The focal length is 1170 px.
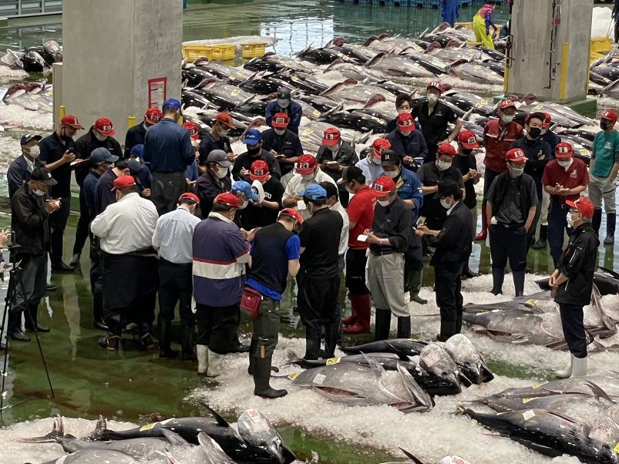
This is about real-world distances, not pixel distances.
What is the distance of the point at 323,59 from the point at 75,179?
40.9 feet

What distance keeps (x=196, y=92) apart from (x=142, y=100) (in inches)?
256

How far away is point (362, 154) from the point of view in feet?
54.3

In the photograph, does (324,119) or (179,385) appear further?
(324,119)

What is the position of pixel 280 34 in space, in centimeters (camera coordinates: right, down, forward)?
(-80, -555, 3301)

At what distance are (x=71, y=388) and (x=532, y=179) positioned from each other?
497cm

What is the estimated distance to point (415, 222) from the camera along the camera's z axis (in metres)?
11.7

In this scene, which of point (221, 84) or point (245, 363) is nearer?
point (245, 363)

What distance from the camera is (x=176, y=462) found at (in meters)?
7.93

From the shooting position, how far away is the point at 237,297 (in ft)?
32.5

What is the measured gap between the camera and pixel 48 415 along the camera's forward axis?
9199 mm

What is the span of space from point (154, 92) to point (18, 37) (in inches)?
666

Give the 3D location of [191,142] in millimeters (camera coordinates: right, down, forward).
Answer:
(-1312, -990, 13075)

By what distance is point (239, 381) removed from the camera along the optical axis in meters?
9.91

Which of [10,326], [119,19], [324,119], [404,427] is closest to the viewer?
[404,427]

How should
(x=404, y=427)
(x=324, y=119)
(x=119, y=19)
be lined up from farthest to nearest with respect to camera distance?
(x=324, y=119) → (x=119, y=19) → (x=404, y=427)

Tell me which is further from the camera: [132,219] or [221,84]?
[221,84]

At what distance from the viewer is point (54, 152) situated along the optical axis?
503 inches

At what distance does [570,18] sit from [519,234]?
11.2 metres

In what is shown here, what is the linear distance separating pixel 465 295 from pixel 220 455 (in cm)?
479

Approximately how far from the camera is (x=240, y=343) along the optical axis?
35.5 feet

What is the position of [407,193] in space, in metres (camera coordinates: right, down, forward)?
(0.98, -0.38, 11.66)

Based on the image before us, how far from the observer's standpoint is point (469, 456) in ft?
28.1
